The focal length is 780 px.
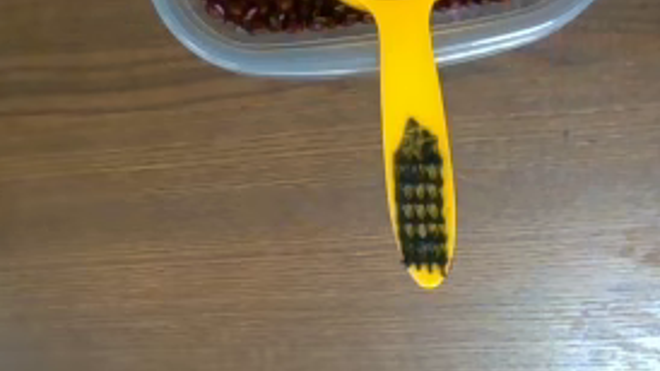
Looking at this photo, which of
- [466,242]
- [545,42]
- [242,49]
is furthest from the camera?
[466,242]

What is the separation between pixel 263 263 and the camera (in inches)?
14.27

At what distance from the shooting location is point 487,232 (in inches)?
14.01

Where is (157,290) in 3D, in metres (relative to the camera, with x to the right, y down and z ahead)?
(-0.083, 0.050, 0.367)

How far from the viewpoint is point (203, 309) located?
14.53 inches

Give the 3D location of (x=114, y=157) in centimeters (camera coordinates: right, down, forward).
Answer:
(-10.0, -1.3, 35.2)

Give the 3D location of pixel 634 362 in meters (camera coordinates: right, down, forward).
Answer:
(0.134, 0.078, 0.368)

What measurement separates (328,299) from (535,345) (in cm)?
9.5

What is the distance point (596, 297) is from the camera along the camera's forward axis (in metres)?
0.36

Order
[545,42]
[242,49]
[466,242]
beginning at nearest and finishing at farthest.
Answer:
[242,49], [545,42], [466,242]

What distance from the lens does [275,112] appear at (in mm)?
345

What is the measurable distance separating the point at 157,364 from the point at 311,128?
5.46 inches

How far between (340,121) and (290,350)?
0.11 m

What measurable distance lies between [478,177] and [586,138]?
4.7cm

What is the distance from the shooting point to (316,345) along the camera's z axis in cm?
37.2

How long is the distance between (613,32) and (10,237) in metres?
0.28

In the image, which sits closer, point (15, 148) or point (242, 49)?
point (242, 49)

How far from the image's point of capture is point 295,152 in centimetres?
35.0

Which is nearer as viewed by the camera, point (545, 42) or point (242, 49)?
point (242, 49)

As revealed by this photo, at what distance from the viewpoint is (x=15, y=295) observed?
1.216ft

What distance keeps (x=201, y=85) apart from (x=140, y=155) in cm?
4.3

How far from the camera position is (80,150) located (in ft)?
1.15
